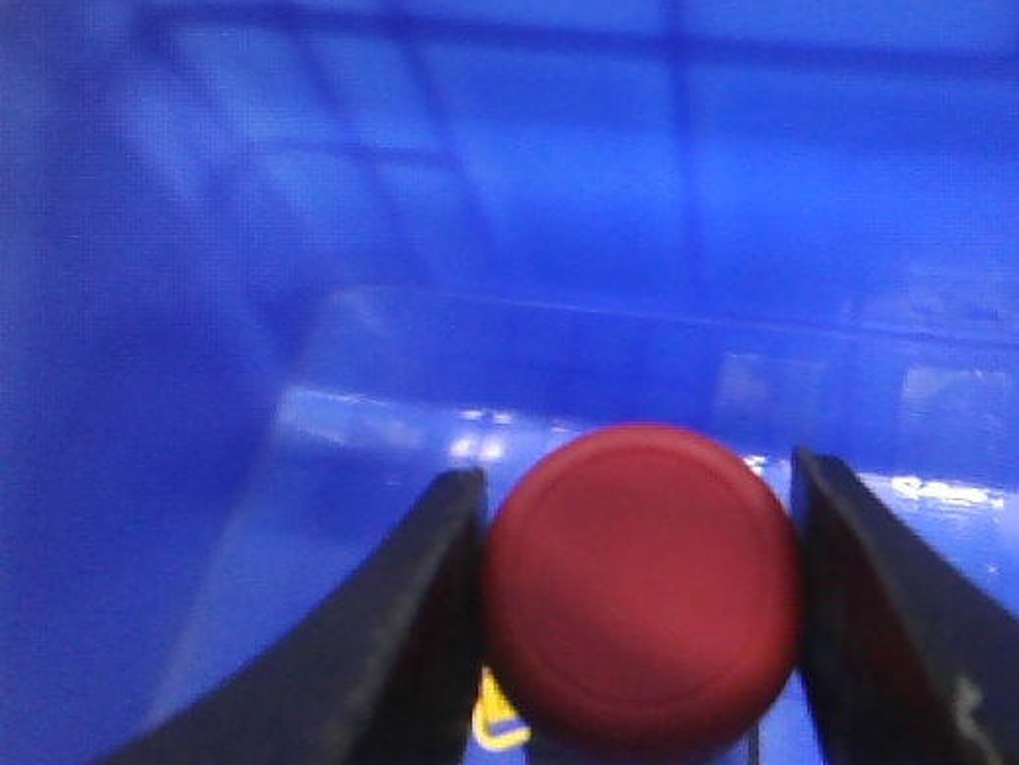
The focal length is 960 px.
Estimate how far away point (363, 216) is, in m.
0.283
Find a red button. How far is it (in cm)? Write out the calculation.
Location: (641, 577)
Edge pixels: (485, 590), (800, 590)
Apparent size = 800 - 485 = 315 px
Real size ≈ 2.8 cm
Distance from the camera = focal length × real size / apparent size = 960 × 2.8 / 315 = 8.5 cm
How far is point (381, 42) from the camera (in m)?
0.218
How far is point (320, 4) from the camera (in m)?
0.211
